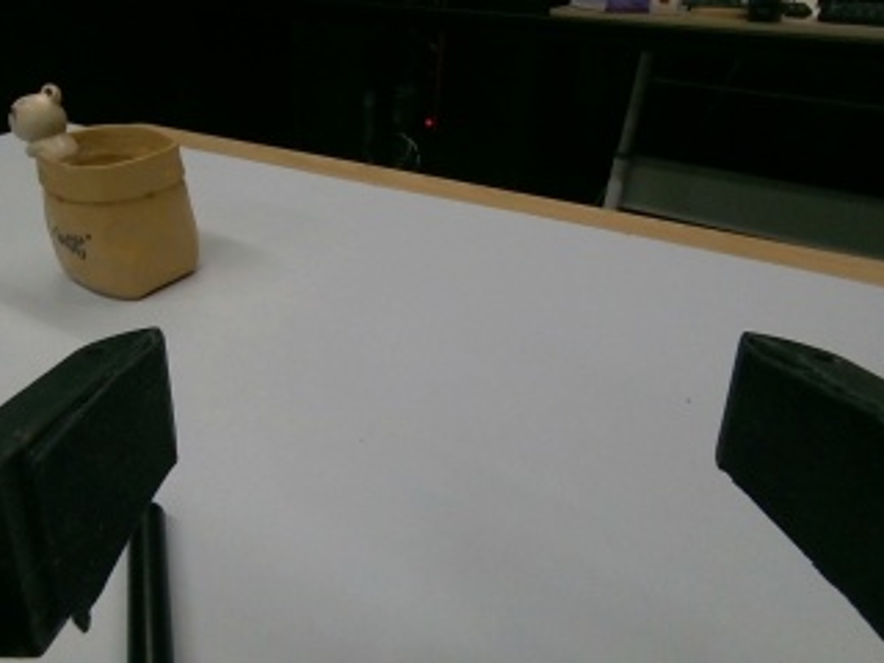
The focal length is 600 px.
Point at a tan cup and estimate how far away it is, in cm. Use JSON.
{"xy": [122, 227], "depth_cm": 31.1}
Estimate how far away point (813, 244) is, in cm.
147.8
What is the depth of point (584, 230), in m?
0.42
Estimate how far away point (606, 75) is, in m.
1.60
